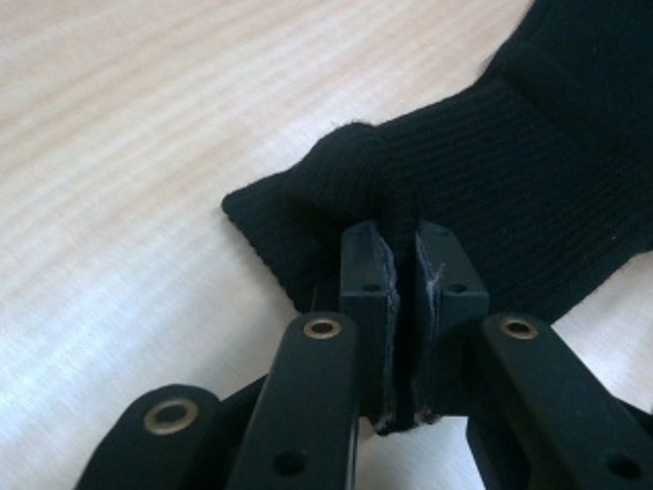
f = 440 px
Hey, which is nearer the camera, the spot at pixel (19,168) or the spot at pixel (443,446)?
the spot at pixel (443,446)
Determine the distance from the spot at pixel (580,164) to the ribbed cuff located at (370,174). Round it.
8 cm
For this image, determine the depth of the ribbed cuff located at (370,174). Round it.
10 cm
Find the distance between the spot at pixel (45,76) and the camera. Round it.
14 cm
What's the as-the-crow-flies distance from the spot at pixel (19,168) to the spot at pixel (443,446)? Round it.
13 cm
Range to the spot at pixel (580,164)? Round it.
13 cm
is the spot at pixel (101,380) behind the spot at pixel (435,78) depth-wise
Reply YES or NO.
NO
